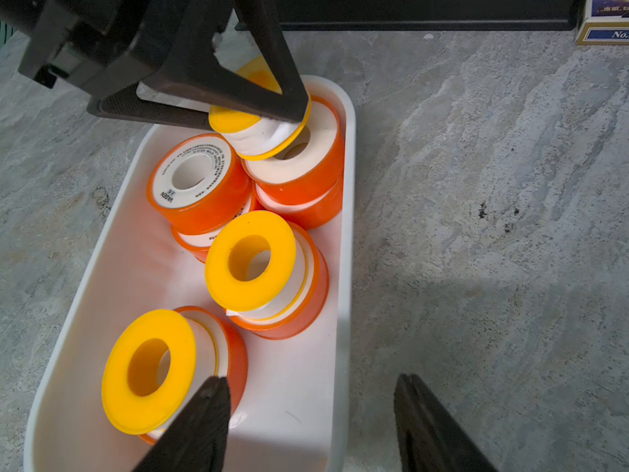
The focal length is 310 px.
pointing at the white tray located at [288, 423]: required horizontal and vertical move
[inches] 0 inches left and 4 inches down.
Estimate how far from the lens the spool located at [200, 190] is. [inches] About 8 inches.
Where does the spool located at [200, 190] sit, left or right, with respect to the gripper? Left.
